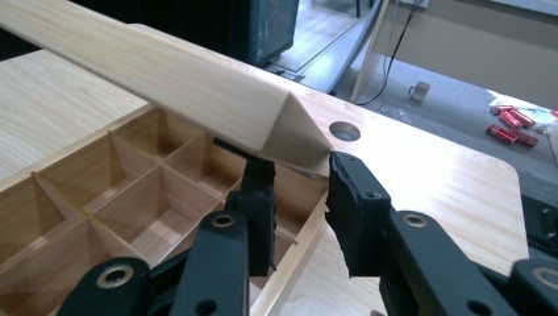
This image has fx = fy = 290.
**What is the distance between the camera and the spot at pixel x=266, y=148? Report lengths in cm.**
Roughly 6.8cm.

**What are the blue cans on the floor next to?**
The cans are red, not blue; they're by some whitish wrapping.

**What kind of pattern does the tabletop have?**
A light wood grain.

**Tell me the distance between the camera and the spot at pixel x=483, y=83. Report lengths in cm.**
Roughly 139.5cm.

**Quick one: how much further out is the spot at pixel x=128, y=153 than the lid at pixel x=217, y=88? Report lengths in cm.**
Roughly 21.2cm.

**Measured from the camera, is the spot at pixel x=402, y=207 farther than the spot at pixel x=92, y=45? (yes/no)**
Yes.

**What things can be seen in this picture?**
A wooden box with compartments, a wooden lid or panel, black gripper fingers, a table with a round hole, a mug, red cans and a cable.

